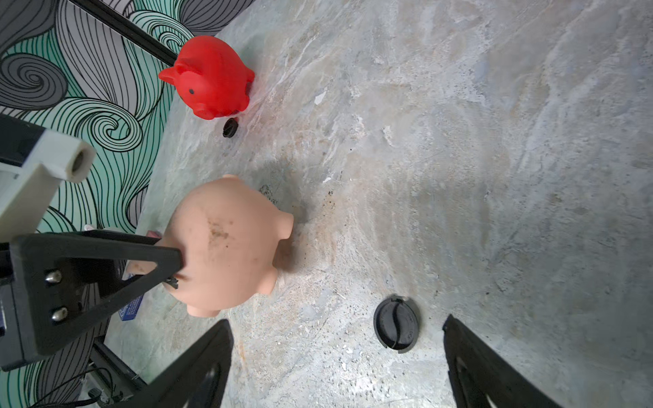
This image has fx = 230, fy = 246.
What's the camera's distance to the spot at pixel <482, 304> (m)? Looks like 0.16 meters.
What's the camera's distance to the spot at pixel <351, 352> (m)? Looks like 0.20 meters.
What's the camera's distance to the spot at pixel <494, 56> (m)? Looks like 0.20 meters.
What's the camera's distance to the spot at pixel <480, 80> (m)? Looks like 0.20 meters.
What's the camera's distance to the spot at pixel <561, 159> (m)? Looks like 0.16 meters.
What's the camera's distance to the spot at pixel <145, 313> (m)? Looks like 0.42 meters.
